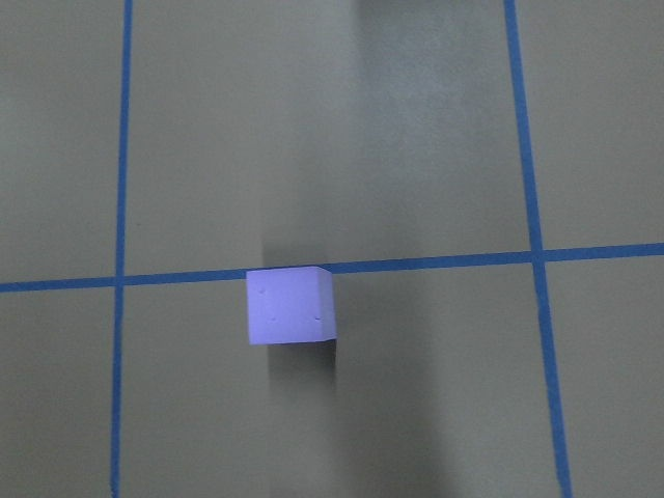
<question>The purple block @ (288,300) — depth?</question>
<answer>About 39.0 centimeters</answer>
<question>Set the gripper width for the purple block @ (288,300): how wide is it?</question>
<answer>About 7.5 centimeters</answer>
